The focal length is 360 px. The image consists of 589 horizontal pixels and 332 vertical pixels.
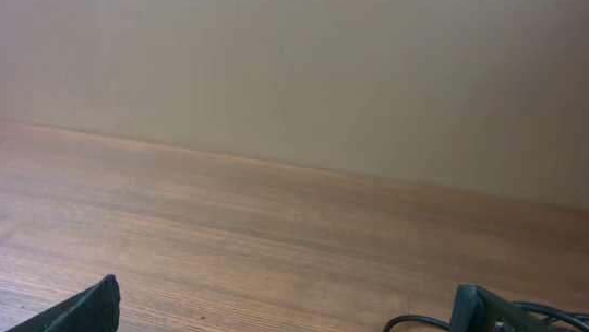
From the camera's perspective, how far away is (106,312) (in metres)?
0.087

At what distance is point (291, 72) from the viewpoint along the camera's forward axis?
586 mm

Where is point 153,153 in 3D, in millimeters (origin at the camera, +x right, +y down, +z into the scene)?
(-252, -22, 628)

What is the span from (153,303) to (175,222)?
13.4 cm

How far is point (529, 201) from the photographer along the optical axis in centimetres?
59.8

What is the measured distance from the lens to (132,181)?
52.7 centimetres

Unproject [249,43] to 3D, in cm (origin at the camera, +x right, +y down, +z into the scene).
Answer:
(-7.4, -20.0, 57.9)

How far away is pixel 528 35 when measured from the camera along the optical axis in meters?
0.512

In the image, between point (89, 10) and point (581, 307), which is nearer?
point (581, 307)

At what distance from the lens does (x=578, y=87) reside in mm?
527

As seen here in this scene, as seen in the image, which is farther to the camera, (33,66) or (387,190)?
(33,66)

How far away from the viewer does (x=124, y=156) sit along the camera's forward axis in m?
0.604

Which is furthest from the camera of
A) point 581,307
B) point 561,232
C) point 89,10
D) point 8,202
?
point 89,10

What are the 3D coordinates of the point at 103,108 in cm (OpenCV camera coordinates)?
(-36.5, -10.9, 66.9)

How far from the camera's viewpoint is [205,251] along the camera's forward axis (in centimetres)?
39.8

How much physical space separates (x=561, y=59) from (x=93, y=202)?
0.691m

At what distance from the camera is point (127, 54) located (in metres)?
0.619

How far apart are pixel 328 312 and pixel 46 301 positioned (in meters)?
0.258

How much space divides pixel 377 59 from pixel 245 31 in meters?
0.216

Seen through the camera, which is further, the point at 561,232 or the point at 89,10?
the point at 89,10

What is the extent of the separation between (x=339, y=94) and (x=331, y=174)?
0.445 feet

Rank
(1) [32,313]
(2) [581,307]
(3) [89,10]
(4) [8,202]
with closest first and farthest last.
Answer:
(1) [32,313], (2) [581,307], (4) [8,202], (3) [89,10]

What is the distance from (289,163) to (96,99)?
385 mm
